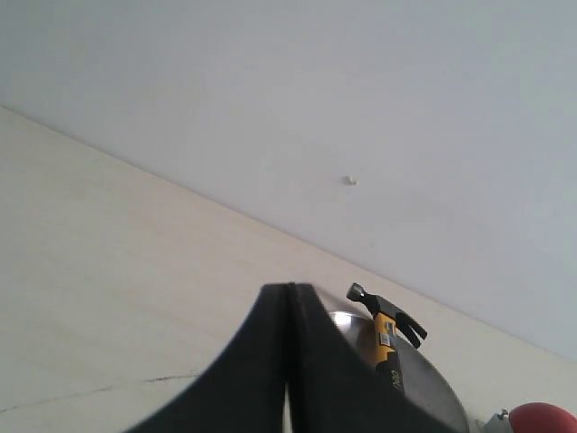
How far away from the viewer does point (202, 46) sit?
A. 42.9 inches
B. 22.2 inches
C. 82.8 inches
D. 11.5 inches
B. 22.2 inches

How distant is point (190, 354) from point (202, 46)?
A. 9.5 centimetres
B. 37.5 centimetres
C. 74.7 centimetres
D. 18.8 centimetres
B. 37.5 centimetres

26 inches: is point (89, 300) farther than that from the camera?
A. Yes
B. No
B. No

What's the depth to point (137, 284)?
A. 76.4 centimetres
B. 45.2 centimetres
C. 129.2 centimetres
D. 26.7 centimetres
B. 45.2 centimetres

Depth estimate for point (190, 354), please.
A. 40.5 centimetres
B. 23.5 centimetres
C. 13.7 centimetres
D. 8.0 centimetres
A. 40.5 centimetres

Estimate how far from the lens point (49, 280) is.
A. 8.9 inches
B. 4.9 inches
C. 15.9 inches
C. 15.9 inches

